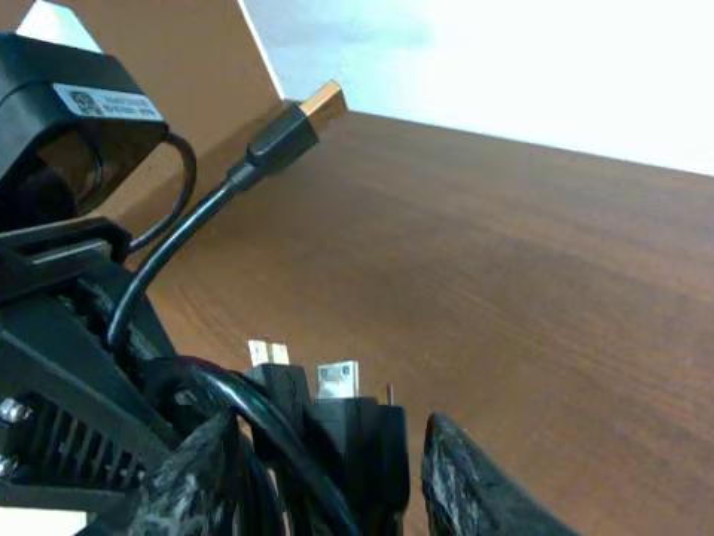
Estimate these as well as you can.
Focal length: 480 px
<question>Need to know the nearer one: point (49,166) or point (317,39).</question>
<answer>Point (49,166)</answer>
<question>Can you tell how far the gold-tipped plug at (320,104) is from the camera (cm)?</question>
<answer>12.9 cm</answer>
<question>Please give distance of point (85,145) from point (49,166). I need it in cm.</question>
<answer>0.9 cm</answer>
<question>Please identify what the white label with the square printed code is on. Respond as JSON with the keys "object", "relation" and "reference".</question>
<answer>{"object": "white label", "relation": "on", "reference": "black device housing"}</answer>
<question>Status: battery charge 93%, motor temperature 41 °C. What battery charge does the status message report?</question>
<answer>93%</answer>
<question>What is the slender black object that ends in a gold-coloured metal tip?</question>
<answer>It is a cable with a connector plug at its end.</answer>
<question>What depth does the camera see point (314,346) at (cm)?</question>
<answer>46.9 cm</answer>
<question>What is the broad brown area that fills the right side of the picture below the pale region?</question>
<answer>A wood-grain surface</answer>
